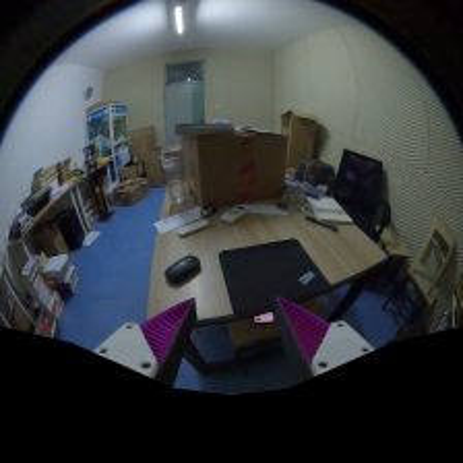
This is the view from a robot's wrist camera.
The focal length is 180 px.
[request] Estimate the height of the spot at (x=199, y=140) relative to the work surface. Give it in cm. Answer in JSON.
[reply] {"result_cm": 29.0}
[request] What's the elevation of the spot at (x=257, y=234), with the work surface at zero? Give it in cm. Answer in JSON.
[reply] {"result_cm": 0.0}
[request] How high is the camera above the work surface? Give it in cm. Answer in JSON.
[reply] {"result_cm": 35.4}
